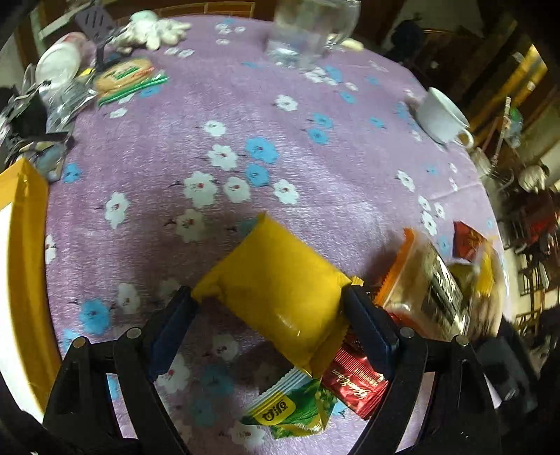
Q: The spot at column 252, row 258 is how far from the camera in mm? A rough figure will do. Leave out the unit.
A: 104
Q: Which is farther away in this picture, the spot at column 246, row 124 or the spot at column 198, row 256?
A: spot at column 246, row 124
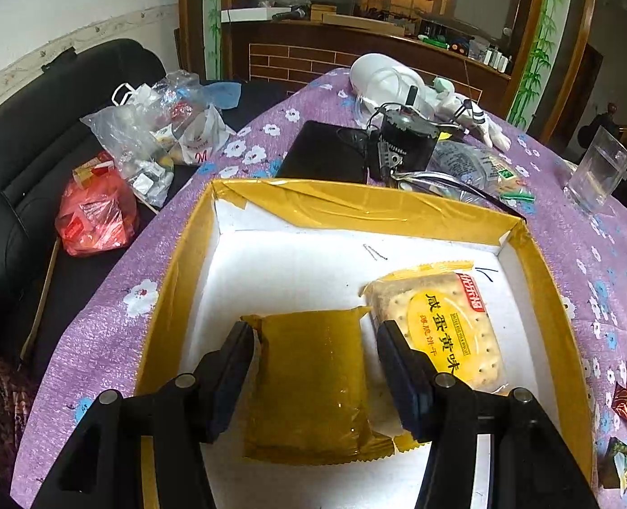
Q: The spot at column 540, row 144 is how far from the camera in mm? A rough figure will do. Leave out the unit.
A: 411
Q: Which is farther away in this picture, the spot at column 135, row 393 or the spot at column 211, row 124?
A: spot at column 211, row 124
